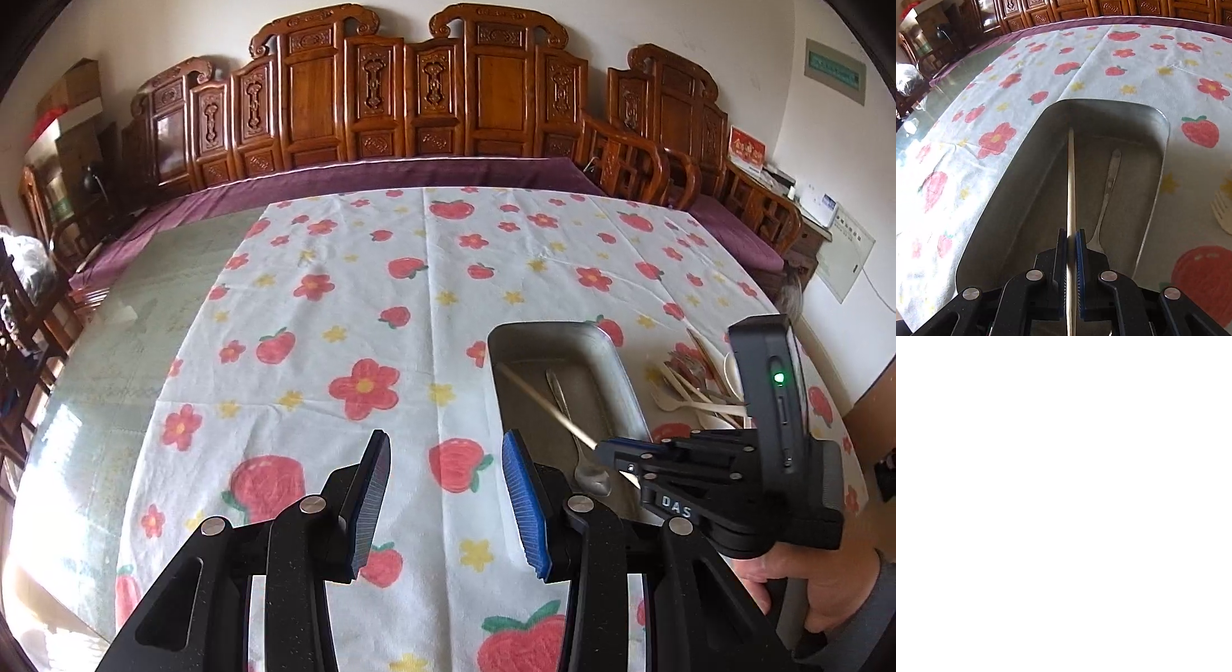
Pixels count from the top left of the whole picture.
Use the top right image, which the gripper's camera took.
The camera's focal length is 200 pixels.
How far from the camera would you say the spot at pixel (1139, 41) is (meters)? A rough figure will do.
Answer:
~0.36m
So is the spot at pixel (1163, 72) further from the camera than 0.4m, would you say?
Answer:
no
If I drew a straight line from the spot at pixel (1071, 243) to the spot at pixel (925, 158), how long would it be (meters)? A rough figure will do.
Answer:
~0.37m
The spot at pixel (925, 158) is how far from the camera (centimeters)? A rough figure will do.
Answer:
~34cm
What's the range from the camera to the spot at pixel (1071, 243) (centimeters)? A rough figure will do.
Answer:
~11cm
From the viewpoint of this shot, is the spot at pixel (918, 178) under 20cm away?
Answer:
no
